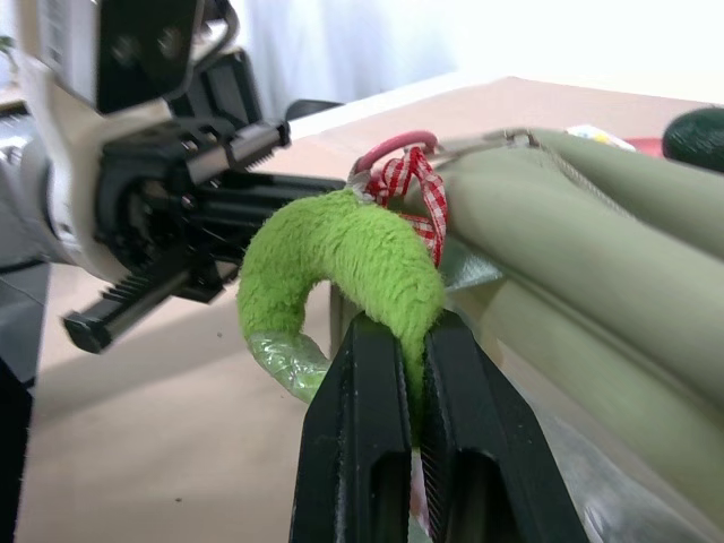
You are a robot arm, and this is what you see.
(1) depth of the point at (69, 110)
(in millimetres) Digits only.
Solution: 130
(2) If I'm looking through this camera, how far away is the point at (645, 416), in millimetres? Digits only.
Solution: 82
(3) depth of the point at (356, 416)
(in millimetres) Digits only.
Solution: 62
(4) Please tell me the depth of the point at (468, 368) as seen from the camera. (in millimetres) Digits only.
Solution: 70
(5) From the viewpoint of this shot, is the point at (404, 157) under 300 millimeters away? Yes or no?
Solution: yes
